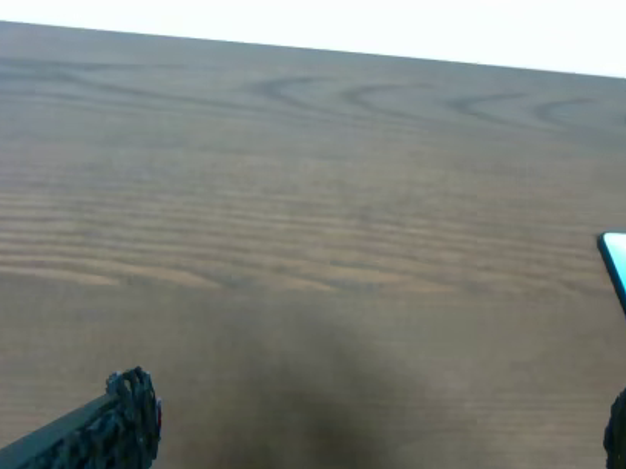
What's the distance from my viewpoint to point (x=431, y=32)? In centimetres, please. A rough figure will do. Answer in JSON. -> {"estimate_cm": 56}
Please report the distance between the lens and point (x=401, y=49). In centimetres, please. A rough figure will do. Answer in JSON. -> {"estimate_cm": 58}
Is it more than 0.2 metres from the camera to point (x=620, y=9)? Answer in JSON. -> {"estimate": true}
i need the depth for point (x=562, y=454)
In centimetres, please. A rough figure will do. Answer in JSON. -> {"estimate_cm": 26}
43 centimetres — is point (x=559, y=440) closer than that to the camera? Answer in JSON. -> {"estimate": true}
